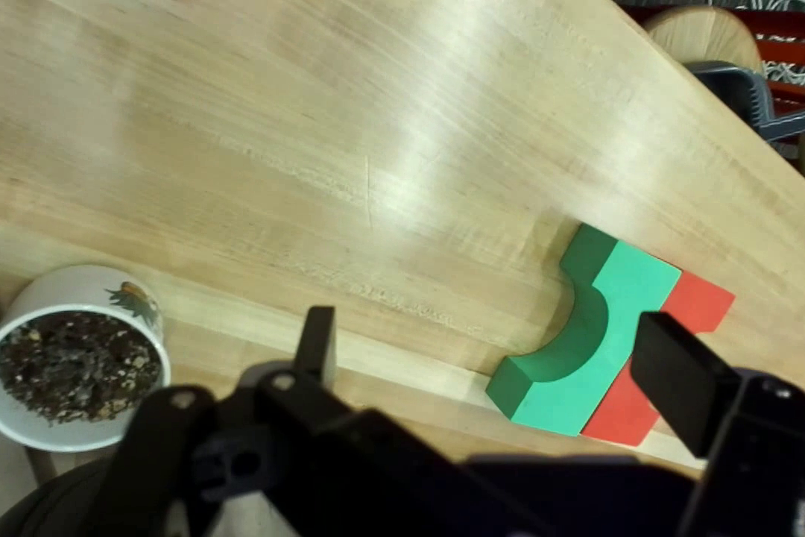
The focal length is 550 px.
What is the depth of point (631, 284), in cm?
38.7
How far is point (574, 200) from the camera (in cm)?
38.3
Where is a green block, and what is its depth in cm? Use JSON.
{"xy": [550, 382], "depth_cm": 39.6}
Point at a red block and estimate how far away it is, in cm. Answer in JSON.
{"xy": [622, 420], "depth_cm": 43.8}
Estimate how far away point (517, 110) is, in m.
0.34
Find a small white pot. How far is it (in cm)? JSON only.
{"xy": [86, 288], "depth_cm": 25.8}
